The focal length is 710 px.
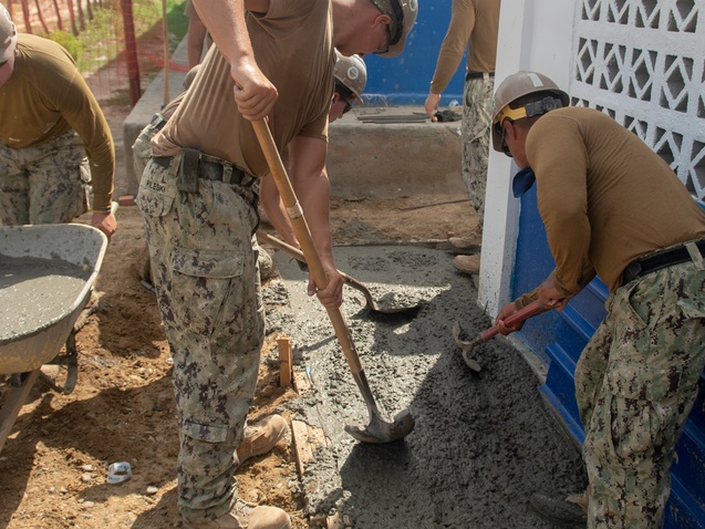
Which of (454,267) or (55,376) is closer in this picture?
(55,376)

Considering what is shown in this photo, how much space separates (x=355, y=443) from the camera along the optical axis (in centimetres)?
335

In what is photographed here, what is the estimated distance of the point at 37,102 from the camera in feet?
12.2

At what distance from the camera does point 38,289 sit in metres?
3.32

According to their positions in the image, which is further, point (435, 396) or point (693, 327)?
point (435, 396)

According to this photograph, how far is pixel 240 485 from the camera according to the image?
3122 millimetres

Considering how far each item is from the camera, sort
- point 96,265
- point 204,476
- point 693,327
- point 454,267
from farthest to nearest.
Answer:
point 454,267 > point 96,265 > point 204,476 > point 693,327

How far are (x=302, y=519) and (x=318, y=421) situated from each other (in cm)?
67

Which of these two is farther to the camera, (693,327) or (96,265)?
(96,265)

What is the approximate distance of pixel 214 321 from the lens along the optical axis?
8.25 ft

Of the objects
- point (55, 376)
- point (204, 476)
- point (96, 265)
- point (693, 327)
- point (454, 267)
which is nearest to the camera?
point (693, 327)

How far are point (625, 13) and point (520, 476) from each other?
203cm

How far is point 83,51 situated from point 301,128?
42.7 ft

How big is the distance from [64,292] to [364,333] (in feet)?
5.93

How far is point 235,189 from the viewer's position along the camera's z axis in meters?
2.49

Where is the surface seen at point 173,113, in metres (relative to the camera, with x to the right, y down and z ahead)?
(-0.70, -0.59, 2.76)

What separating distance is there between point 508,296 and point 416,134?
137 inches

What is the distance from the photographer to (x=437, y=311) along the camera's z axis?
461cm

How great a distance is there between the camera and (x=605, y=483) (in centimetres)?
231

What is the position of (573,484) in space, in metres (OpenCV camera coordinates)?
(0.97, 0.96, 3.07)

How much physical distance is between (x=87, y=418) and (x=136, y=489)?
629 mm

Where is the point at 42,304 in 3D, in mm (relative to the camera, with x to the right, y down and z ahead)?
(-1408, 185, 3176)

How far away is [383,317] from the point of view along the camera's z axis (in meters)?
4.53
